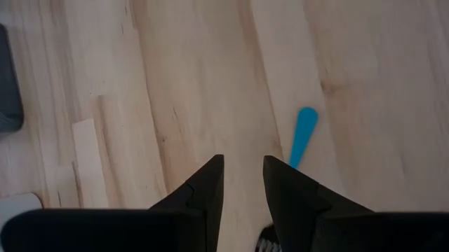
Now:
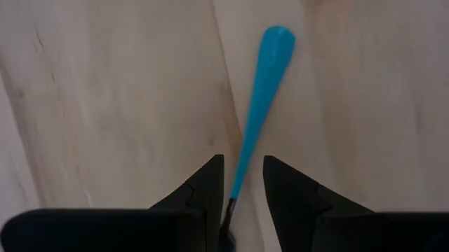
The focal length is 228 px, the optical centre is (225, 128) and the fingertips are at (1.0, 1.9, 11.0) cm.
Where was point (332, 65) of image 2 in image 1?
[344, 129]
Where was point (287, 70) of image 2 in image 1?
[315, 130]
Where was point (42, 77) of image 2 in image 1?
[174, 131]
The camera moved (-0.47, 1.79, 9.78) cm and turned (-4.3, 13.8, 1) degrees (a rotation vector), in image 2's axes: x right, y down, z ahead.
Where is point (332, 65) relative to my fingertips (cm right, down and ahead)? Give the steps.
Same point in image 1: (344, 129)
Lens distortion: small
Corrected for the turn = (344, 129) rotated by (4.3, -13.8, -1) degrees = (281, 111)
Shift in x = 281 - 332 = -51 px
Pixels from centre = 281 - 225 = 56 px
Depth = (focal length × move right - pixels from centre × move ahead) / shift = (228 × (-0.47) - 56 × 9.78) / (-51) = (-107.16 - 547.68) / (-51) = -654.84 / (-51) = 12.8 cm
Right of the camera = (x - centre x) × depth / focal length = (332 - 225) × 12.8 / 228 = 6.0 cm
Down from the camera = (y - centre y) × depth / focal length = (65 - 128) × 12.8 / 228 = -3.5 cm
From the fingertips = (right, down, depth) - fingertips = (6.0, -3.5, 12.8) - (1.0, 1.9, 11.0) = (5.0, -5.4, 1.8) cm
Between the fingers? no
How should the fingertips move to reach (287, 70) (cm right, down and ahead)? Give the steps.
Same point in image 1: (315, 130)
Lens distortion: small
Corrected for the turn = (315, 130) rotated by (4.3, -13.8, -1) degrees = (256, 112)
Shift in y = 112 - 70 = 42 px
Pixels from centre = 112 - 128 = -16 px
Depth = (focal length × move down - pixels from centre × move ahead) / shift = (228 × 1.79 - (-16) × 9.78) / 42 = (408.12 - (-156.48)) / 42 = 564.6 / 42 = 13.4 cm
Right of the camera = (x - centre x) × depth / focal length = (287 - 225) × 13.4 / 228 = 3.6 cm
Down from the camera = (y - centre y) × depth / focal length = (70 - 128) × 13.4 / 228 = -3.4 cm
From the fingertips = (right, down, depth) - fingertips = (3.6, -3.4, 13.4) - (1.0, 1.9, 11.0) = (2.6, -5.3, 2.4) cm
Between the fingers? no
